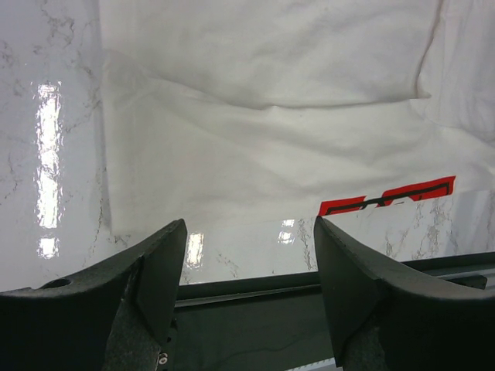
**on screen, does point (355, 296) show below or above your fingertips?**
below

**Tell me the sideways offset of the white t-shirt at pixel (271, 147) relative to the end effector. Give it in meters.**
0.022 m to the right

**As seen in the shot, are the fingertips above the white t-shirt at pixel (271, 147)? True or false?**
false

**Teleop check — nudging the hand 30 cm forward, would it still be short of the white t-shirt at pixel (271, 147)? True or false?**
false

